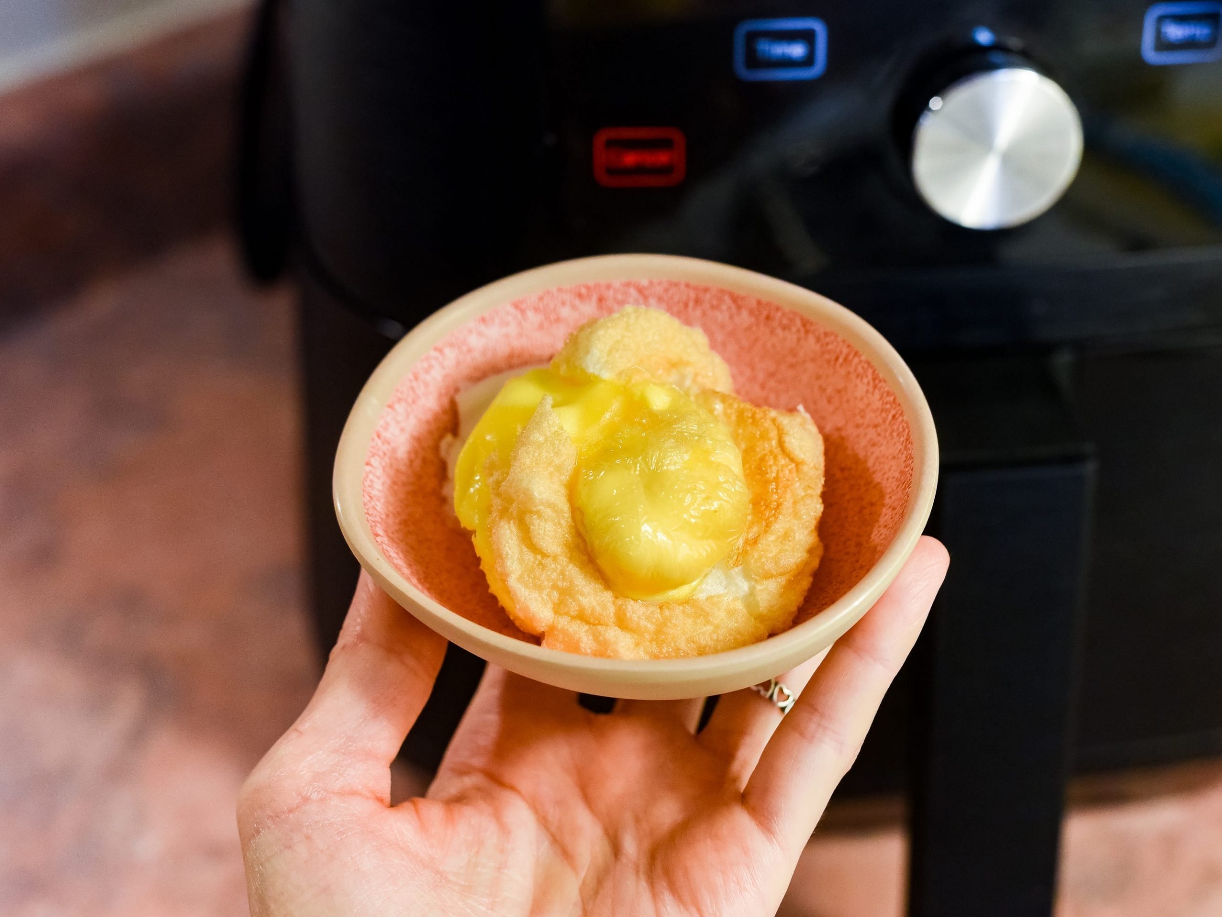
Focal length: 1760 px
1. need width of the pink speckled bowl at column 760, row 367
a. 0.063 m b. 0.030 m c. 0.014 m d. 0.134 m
d
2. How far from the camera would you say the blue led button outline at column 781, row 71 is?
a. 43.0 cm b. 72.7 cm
a
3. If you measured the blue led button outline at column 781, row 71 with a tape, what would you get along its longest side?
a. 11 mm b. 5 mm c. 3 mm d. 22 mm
d
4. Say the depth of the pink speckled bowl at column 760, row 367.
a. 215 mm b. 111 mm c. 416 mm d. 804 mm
c
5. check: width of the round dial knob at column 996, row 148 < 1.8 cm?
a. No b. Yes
a
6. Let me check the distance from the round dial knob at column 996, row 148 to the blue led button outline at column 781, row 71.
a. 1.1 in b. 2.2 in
b
